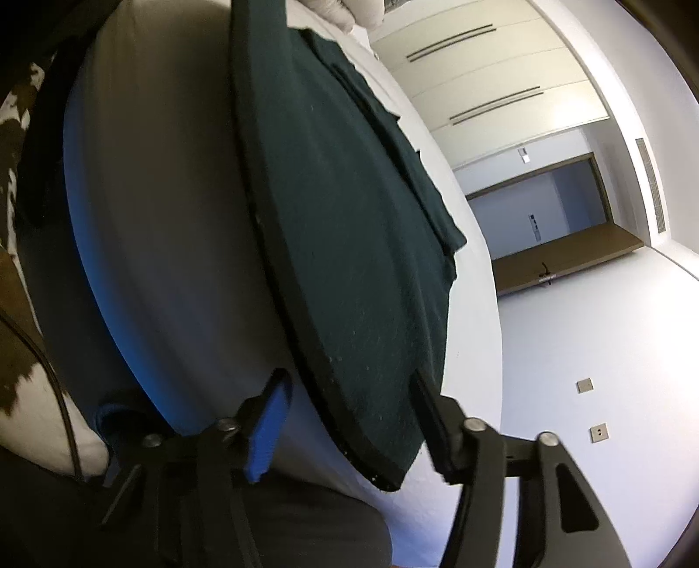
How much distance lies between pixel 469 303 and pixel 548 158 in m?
3.120

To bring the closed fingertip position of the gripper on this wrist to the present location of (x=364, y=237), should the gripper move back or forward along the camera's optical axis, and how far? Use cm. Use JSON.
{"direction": "forward", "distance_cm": 4.1}

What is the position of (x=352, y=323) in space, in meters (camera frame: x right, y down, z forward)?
(0.001, 0.011, 0.133)

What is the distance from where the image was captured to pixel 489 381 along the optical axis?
0.397m

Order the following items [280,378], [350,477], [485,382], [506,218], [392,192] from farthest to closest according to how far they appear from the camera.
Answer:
[506,218] → [485,382] → [392,192] → [350,477] → [280,378]

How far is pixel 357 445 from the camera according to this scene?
0.374 ft

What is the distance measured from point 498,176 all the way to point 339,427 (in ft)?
11.026

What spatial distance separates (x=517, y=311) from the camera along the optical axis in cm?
228.5

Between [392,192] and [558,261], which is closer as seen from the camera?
[392,192]

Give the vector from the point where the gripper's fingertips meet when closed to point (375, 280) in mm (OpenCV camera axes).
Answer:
(15, -49, 35)

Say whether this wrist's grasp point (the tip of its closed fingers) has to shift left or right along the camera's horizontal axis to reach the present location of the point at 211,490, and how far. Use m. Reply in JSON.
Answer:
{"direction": "left", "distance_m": 0.033}

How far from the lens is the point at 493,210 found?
10.286ft

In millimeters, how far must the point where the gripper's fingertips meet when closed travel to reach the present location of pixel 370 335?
25

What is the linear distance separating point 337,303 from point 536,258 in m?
3.468

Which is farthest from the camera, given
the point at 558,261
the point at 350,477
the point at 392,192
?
the point at 558,261

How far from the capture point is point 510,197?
2902 millimetres

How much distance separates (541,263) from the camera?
253.4cm

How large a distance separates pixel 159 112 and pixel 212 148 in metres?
0.044

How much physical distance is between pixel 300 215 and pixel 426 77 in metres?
2.870

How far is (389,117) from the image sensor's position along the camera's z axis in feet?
1.272

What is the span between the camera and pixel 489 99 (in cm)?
171.6

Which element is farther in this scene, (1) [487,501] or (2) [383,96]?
(2) [383,96]

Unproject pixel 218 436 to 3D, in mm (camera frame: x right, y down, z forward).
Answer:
(-38, 39, 63)

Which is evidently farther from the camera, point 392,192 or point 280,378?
point 392,192

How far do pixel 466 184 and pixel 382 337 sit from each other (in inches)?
128.39

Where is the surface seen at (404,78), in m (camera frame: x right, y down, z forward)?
(0.546, -2.241, 1.943)

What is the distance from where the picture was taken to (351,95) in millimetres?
290
